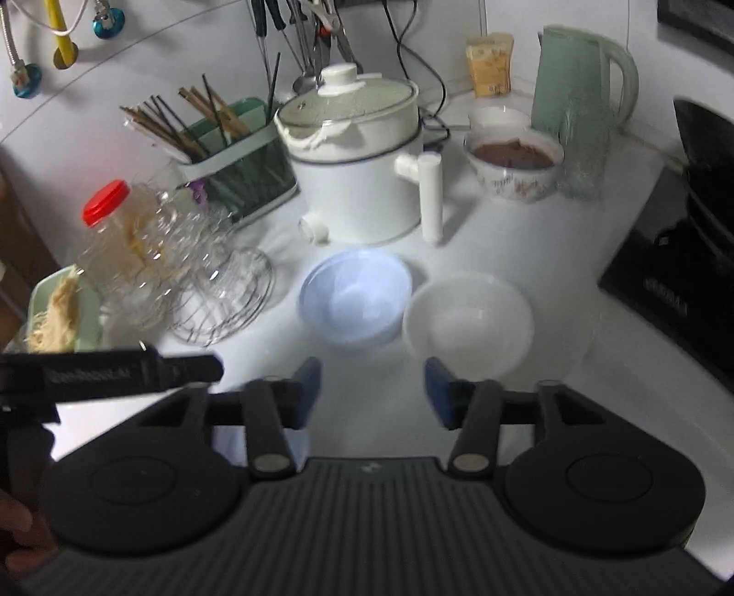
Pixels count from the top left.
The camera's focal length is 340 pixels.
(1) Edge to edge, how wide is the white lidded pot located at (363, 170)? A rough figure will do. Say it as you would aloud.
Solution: fifteen centimetres
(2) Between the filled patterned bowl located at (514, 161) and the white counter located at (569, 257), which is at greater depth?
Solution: the filled patterned bowl
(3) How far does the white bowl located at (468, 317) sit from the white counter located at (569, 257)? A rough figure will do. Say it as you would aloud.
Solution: seventeen centimetres
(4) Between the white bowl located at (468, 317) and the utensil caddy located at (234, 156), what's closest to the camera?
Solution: the white bowl
